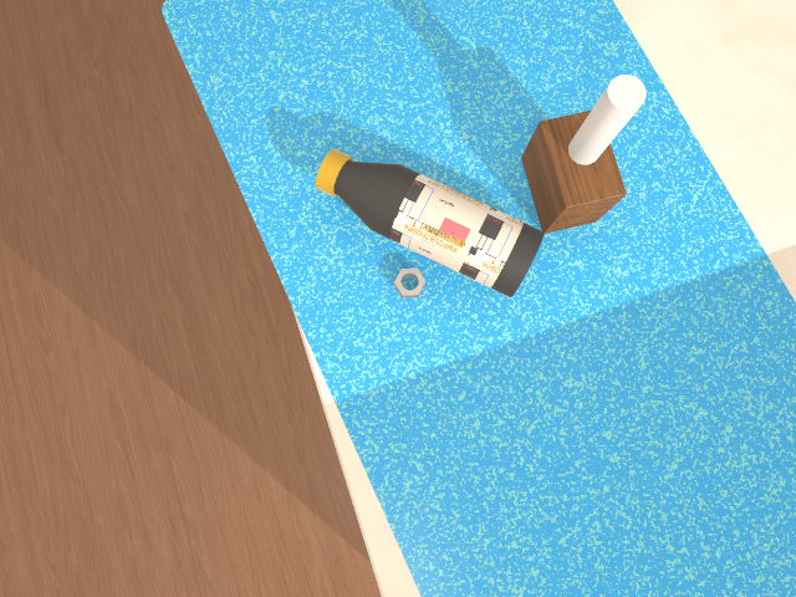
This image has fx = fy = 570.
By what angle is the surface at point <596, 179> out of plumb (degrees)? 90
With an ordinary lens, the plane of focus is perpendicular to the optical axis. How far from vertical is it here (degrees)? 80
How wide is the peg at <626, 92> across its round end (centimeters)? 2.0
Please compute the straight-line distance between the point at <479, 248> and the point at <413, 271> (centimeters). 5.6
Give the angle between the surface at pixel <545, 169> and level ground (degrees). 90
